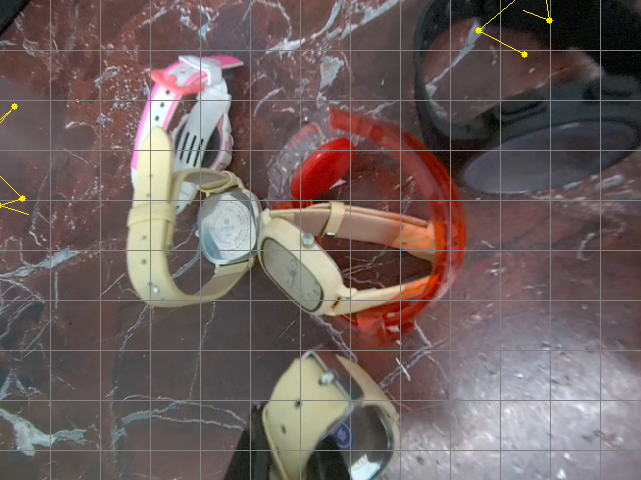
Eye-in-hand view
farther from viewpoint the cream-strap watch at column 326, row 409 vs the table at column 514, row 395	the table
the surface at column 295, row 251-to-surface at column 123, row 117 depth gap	7 centimeters
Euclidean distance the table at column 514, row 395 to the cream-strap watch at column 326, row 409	9 centimeters
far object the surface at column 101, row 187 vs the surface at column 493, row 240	the surface at column 101, row 187
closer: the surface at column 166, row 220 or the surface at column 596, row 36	the surface at column 166, row 220
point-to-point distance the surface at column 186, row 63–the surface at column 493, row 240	14 centimeters
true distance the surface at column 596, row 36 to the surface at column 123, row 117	21 centimeters
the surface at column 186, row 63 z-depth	13 centimeters
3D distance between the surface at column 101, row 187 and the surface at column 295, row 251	15 centimeters
